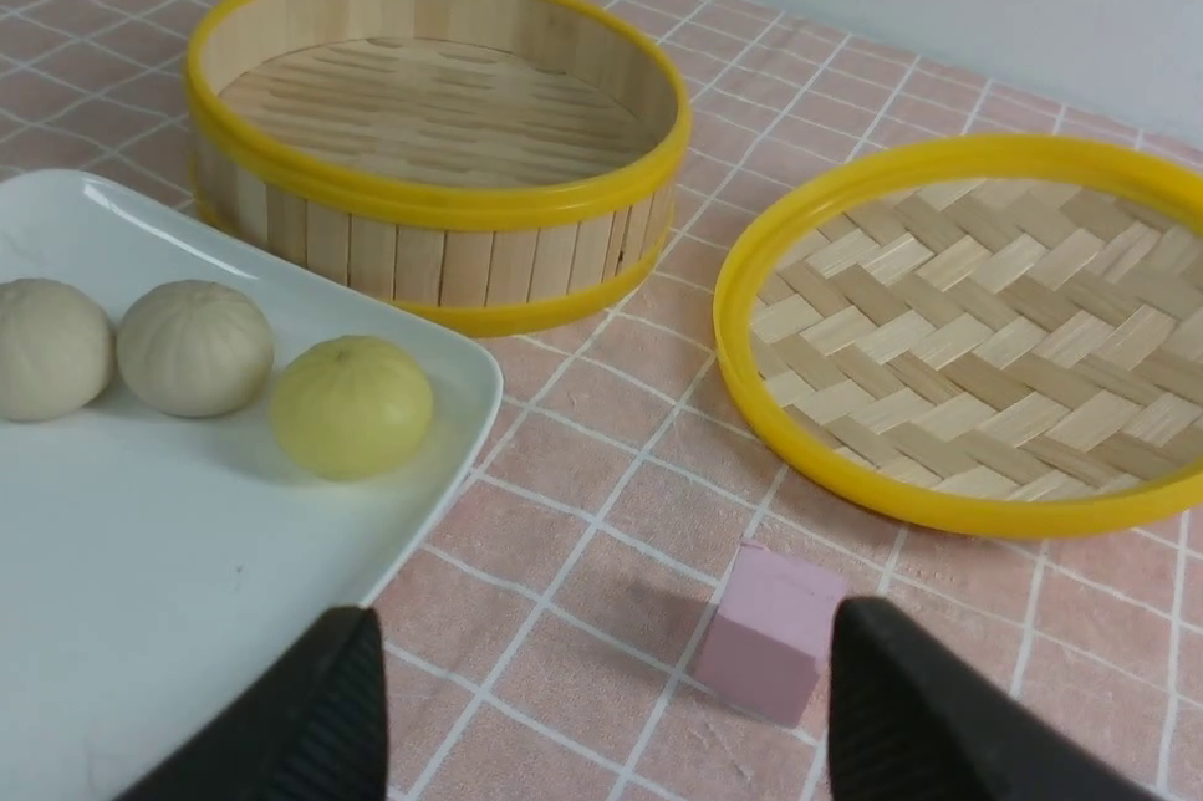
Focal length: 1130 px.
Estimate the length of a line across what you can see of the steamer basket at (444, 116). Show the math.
Actual size ≈ 22.2 cm
Edge pixels: (191, 44), (670, 222)
Size in pixels = √((670 − 191)² + (222 − 44)²) = 511 px
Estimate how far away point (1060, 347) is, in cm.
46.2
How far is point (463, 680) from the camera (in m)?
0.34
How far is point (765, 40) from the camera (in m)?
0.74
